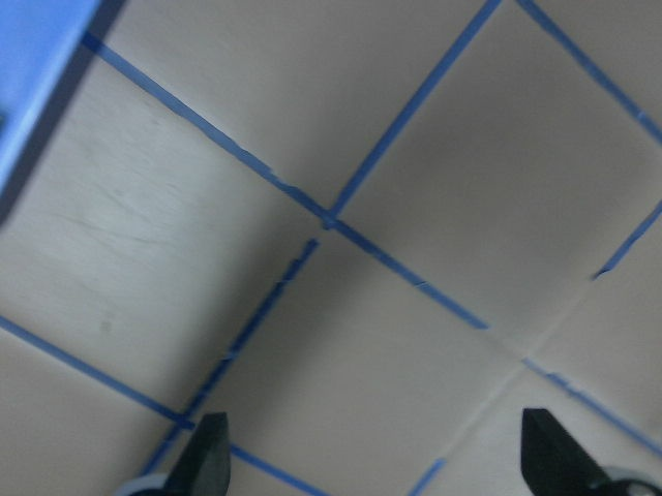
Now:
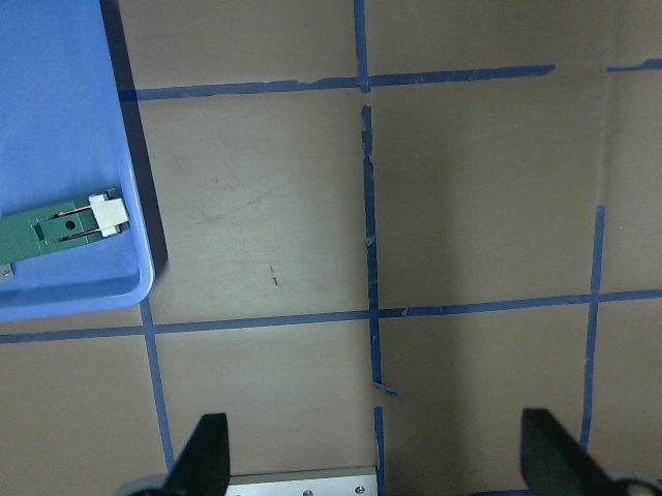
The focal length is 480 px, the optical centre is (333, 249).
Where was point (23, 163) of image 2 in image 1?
out of view
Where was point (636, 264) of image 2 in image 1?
hidden
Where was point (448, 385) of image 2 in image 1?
out of view
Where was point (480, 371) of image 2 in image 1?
out of view
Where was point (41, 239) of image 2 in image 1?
out of view
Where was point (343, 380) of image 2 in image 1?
hidden
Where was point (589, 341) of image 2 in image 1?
out of view
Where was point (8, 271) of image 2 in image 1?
out of view
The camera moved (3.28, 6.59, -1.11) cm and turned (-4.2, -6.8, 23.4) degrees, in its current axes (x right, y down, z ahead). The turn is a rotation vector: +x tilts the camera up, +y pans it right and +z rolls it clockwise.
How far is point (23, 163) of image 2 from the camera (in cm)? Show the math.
Same point in image 1: out of view, so can't triangulate
Estimated depth ≈ 46.5 cm
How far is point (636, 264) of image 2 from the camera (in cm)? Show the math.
Same point in image 1: hidden, so can't triangulate
Estimated depth ≈ 51.3 cm
